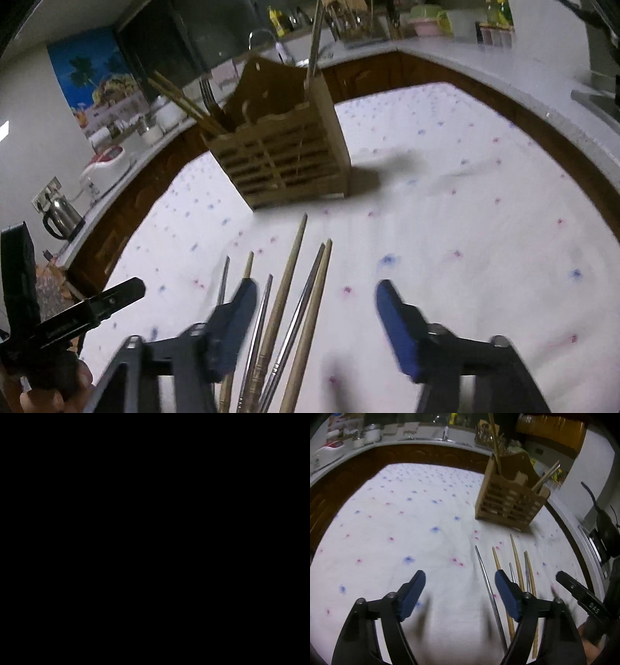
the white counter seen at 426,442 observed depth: 32.9 in
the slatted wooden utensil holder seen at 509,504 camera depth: 9.3 in
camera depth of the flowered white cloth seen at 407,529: 8.2 in
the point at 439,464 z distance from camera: 41.4 in
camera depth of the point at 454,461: 40.9 in
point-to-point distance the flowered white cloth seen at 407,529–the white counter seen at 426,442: 44.9 in
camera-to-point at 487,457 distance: 39.1 in
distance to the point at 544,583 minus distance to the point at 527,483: -1.5 in
